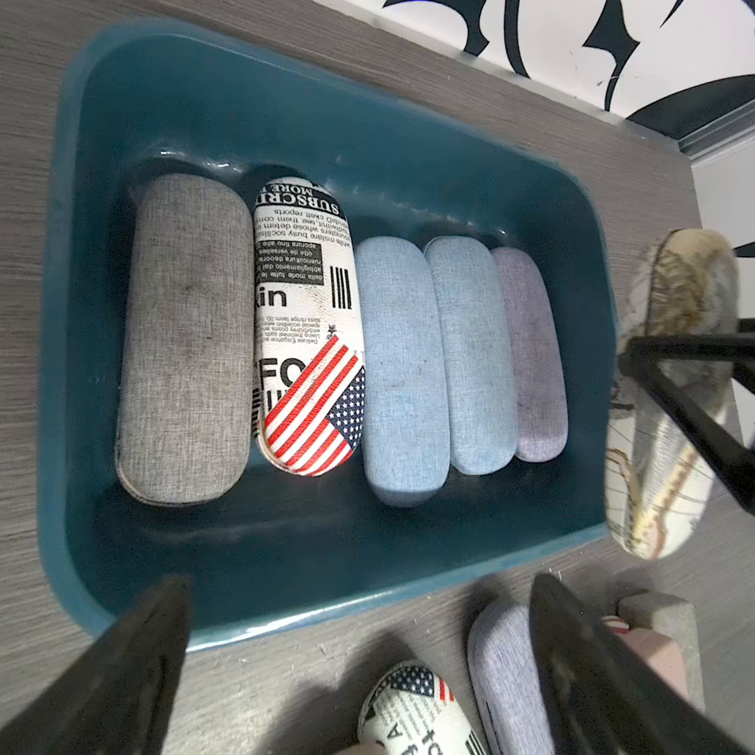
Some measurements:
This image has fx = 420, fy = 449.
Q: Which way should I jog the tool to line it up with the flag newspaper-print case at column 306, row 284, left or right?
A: Left
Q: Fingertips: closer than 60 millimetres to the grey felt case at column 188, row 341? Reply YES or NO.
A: NO
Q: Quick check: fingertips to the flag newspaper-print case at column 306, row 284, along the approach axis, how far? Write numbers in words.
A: One hundred sixty-two millimetres
